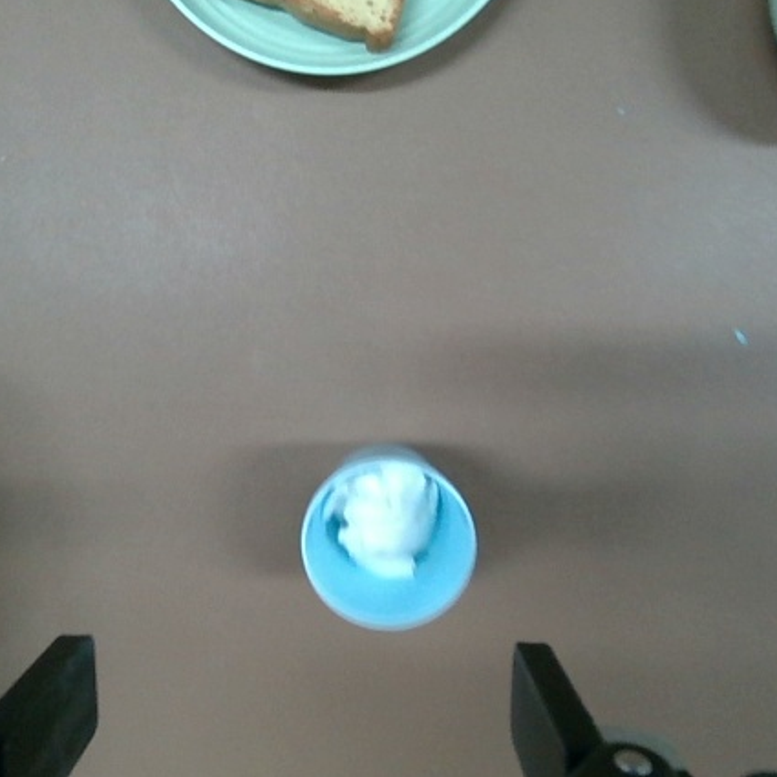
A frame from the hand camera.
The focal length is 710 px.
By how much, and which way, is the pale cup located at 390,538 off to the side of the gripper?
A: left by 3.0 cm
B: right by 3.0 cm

B

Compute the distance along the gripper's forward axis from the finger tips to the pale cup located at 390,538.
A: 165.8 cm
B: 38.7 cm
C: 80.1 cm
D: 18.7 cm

D

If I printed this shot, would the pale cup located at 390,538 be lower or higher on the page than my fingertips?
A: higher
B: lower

A

